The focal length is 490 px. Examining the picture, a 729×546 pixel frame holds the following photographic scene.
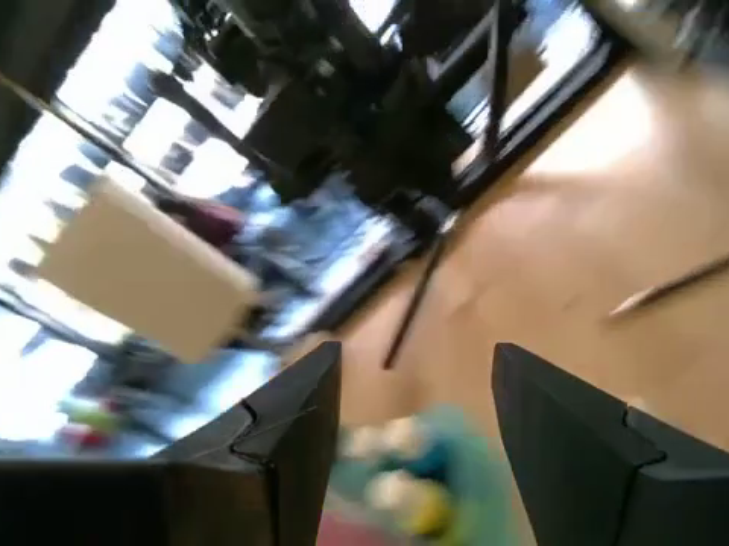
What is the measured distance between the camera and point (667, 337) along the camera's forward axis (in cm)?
35.1

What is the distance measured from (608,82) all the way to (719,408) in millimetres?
490

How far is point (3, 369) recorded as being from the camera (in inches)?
137.85

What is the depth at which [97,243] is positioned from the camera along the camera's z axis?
600 millimetres

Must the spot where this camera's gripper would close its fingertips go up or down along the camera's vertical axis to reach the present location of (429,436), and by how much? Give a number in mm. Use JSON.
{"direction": "down", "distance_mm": 102}

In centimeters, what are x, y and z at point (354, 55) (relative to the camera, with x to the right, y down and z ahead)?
(-0.5, -12.1, 27.3)

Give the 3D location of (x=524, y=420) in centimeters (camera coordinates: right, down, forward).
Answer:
(2.9, 2.6, 8.7)

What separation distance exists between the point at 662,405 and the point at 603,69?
504mm

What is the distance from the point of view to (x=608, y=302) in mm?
413

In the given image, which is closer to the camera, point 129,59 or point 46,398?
point 129,59

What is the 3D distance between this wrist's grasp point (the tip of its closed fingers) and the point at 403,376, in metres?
0.494

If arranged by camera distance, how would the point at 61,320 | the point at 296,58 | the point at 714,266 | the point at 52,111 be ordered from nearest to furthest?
the point at 296,58, the point at 714,266, the point at 52,111, the point at 61,320

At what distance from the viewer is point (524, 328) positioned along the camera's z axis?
476mm

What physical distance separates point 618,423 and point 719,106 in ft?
1.698

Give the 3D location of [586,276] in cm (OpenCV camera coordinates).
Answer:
(20.6, 0.4, 45.1)

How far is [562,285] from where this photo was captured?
470 millimetres

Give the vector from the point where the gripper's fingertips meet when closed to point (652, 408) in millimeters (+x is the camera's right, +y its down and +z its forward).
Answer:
(184, 72, 219)

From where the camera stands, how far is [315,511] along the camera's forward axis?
3.22 inches

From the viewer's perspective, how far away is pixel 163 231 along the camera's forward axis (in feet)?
2.064

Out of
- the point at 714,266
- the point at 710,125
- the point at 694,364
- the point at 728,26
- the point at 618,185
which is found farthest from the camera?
the point at 728,26

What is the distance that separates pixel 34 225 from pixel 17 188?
251 millimetres

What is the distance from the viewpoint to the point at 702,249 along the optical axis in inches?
14.69

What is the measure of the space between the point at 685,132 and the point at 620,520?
0.519 m

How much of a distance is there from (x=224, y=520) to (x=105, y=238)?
636 mm

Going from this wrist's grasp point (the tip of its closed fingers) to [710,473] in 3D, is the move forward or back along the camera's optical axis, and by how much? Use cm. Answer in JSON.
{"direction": "back", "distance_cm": 5.7}

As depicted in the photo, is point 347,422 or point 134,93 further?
point 134,93

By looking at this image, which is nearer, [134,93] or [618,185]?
[618,185]
